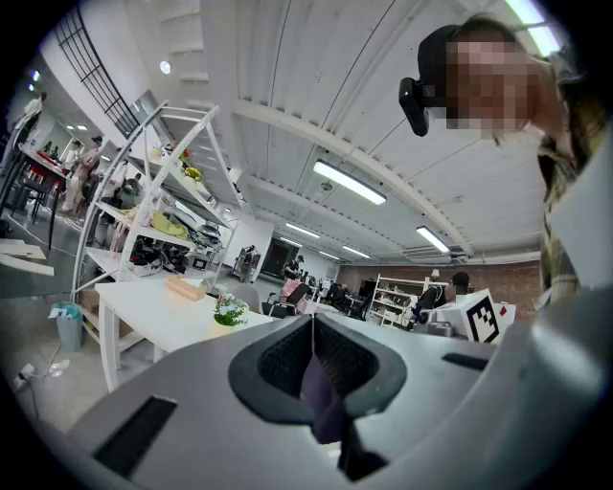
the spot at (267,118) depth: 1.4 m
lens-to-spot at (346,132) distance: 1.6 m
depth of the spot at (402,168): 1.7 m
measured depth of the spot at (261,179): 3.3 m
the spot at (301,181) / the spot at (402,168) distance: 2.0 m
deeper object, the spot at (191,138) vs the spot at (301,181): The spot at (301,181)
the spot at (417,214) z distance from camera: 2.5 m
